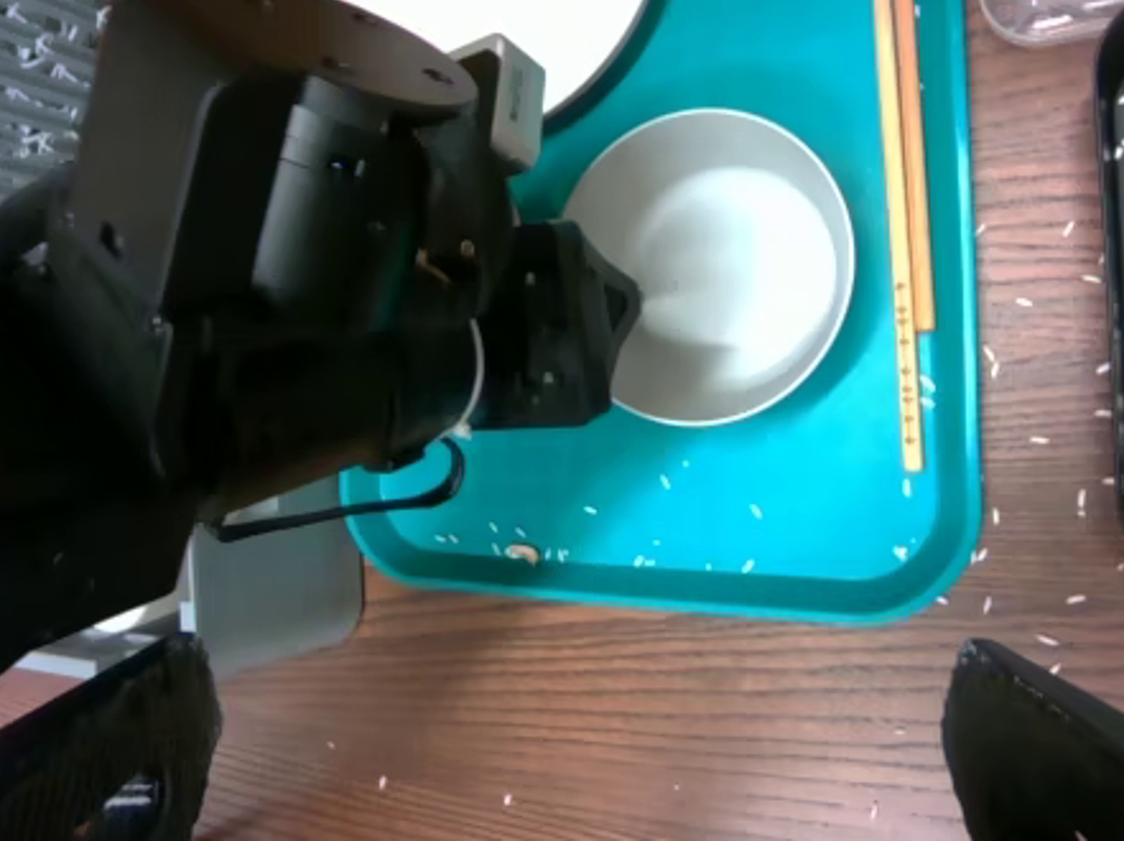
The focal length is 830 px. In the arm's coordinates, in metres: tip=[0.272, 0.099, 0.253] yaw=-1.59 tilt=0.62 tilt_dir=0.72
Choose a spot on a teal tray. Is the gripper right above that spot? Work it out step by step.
Teal tray: pixel (852, 546)
Where the gripper would land: (860, 476)
Error right in the image ≈ -0.003 m
Error up in the image ≈ -0.028 m
Image right, in the arm's axes = (cos(yaw), sin(yaw)) = (cos(-1.59), sin(-1.59)) = (-0.019, -1.000)
Image up, in the arm's axes = (-sin(yaw), cos(yaw)) = (1.000, -0.019)
Move = error right × image right + error up × image up = -0.003 × (-0.019, -1.000) + (-0.028) × (1.000, -0.019) = (-0.028, 0.004) m
Goal = tip + move = (0.272, 0.099) + (-0.028, 0.004) = (0.244, 0.103) m
Distance to move = √((-0.028)² + 0.004²) = 0.028 m
Lined up (within 0.02 m)? 0.028 ≥ 0.02, so no
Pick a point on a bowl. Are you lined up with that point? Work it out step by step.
Bowl: pixel (704, 205)
Where the gripper would land: (860, 476)
Error right in the image ≈ -0.065 m
Error up in the image ≈ 0.114 m
Image right, in the arm's axes = (cos(yaw), sin(yaw)) = (cos(-1.59), sin(-1.59)) = (-0.019, -1.000)
Image up, in the arm's axes = (-sin(yaw), cos(yaw)) = (1.000, -0.019)
Move = error right × image right + error up × image up = -0.065 × (-0.019, -1.000) + 0.114 × (1.000, -0.019) = (0.115, 0.063) m
Goal = tip + move = (0.272, 0.099) + (0.115, 0.063) = (0.387, 0.162) m
Distance to move = √(0.115² + 0.063²) = 0.131 m
Lined up (within 0.02 m)? 0.131 ≥ 0.02, so no
